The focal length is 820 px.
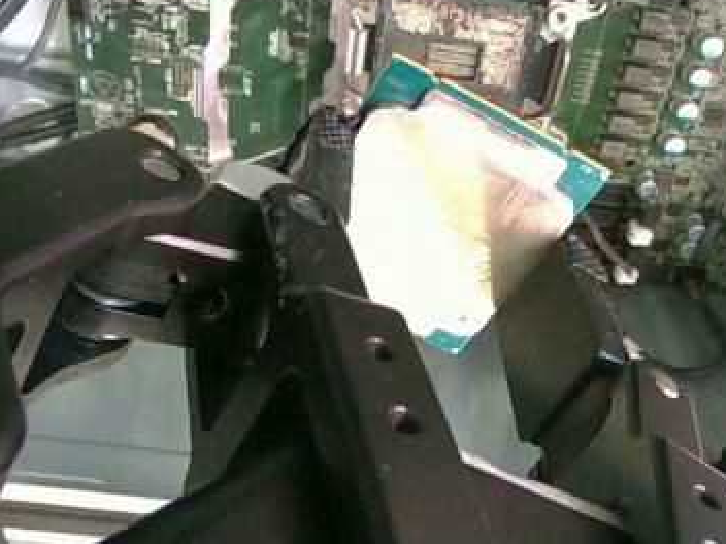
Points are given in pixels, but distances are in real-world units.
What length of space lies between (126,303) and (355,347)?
1.47 inches

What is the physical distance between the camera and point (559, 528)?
83mm

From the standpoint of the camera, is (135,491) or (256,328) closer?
(256,328)

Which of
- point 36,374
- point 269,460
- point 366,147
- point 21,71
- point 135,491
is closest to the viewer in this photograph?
point 269,460

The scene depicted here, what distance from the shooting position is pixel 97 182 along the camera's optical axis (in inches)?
3.79

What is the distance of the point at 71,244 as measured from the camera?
0.086m

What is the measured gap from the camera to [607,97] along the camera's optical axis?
1.021 ft

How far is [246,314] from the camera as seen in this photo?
111 mm

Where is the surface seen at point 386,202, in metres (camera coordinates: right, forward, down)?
(0.004, 0.135, -0.011)

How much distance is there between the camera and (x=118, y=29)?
30.6 cm

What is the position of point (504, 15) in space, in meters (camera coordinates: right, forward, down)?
(0.051, 0.292, -0.092)

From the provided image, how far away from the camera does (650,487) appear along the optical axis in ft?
0.300

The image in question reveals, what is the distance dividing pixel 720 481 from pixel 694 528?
0.045 ft

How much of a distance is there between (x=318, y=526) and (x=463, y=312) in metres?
0.078

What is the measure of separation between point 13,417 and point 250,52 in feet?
0.856

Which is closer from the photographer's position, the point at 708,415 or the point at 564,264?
the point at 564,264

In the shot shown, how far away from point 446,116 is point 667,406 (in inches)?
2.22

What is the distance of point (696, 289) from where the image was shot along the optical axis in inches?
13.94

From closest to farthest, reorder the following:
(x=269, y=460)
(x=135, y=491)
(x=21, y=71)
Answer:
(x=269, y=460), (x=135, y=491), (x=21, y=71)

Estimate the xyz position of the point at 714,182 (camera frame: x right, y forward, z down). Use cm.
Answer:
(14.4, 33.1, -3.7)

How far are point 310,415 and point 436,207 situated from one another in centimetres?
6.2

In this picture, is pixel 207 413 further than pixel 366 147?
No

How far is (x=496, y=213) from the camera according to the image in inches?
5.48
